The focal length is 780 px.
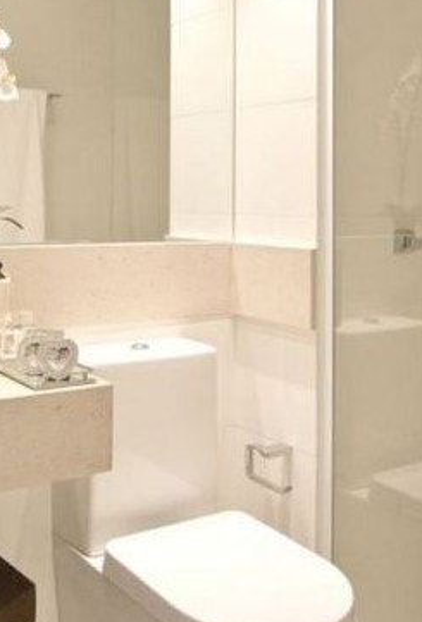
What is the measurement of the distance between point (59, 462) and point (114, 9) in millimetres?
1245

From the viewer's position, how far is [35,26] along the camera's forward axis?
1.84 metres

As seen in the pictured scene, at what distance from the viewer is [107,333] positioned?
1980mm

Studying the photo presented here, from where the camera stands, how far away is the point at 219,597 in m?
1.56

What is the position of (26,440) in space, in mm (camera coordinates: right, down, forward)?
(-306, 209, 1313)

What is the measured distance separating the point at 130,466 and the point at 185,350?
11.5 inches

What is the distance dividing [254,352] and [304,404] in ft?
0.67

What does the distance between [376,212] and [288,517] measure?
2.68 ft

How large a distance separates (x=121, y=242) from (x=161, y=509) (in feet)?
2.14

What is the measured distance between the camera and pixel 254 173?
213 cm

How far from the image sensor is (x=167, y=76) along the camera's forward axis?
2.16 m

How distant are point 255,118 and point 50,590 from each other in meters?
1.29

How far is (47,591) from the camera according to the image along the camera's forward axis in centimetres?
194

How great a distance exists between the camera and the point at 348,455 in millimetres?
2085

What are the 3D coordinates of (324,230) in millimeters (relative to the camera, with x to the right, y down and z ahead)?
(280, -208, 1989)

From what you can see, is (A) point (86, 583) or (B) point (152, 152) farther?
(B) point (152, 152)

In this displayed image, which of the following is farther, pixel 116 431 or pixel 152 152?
pixel 152 152

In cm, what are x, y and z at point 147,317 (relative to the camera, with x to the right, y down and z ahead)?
(-17, 1, 205)

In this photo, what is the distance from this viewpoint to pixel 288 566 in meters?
1.70

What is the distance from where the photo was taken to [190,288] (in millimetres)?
2119
